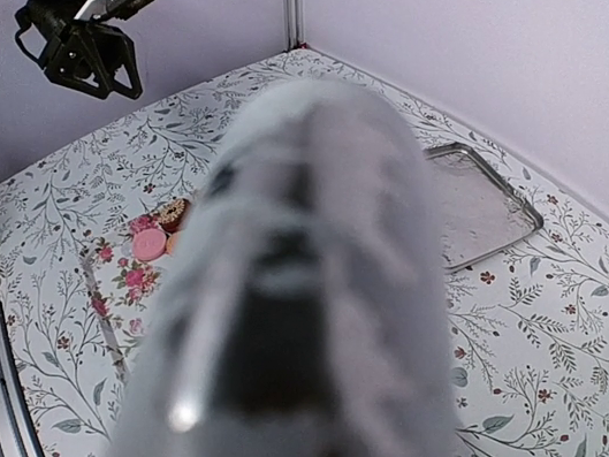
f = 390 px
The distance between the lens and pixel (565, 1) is 0.38 meters.
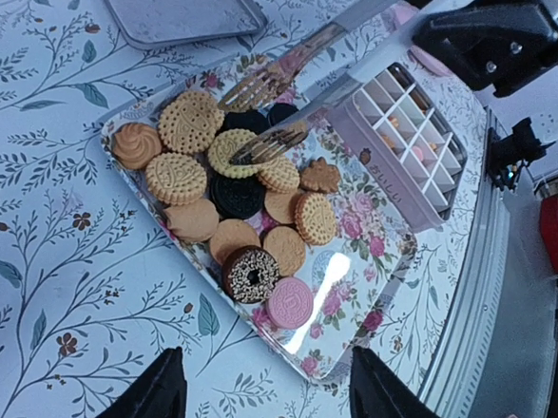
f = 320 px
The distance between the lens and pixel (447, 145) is 0.41 meters.
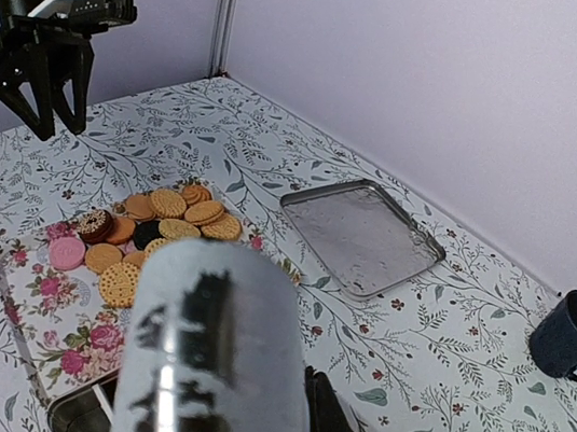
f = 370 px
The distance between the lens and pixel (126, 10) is 0.23 meters.
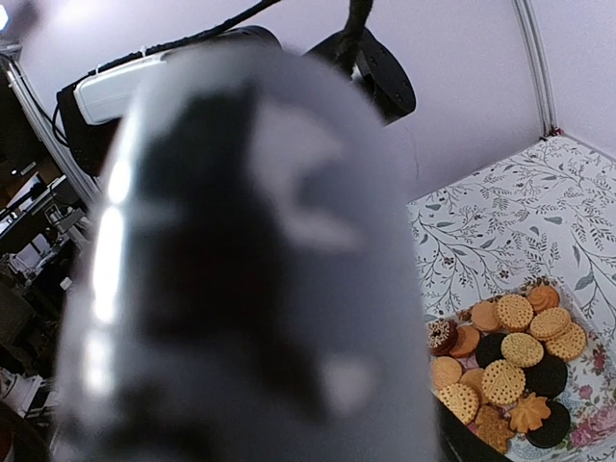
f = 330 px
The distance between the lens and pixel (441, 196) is 0.59 meters.
